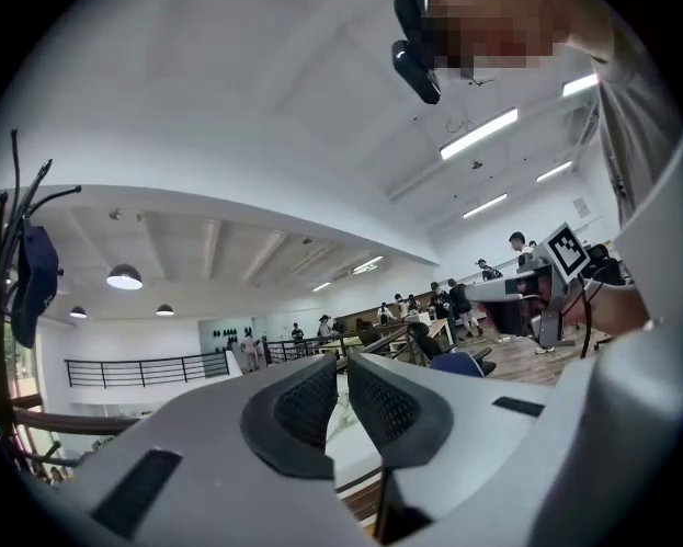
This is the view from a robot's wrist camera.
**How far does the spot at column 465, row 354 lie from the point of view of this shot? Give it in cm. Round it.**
97 centimeters.

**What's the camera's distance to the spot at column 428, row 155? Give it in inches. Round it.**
97 inches.

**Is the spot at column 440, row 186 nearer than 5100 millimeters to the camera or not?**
Yes.

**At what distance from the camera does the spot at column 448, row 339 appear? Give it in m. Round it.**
3.00 meters.

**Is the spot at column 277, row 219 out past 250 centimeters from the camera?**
No.

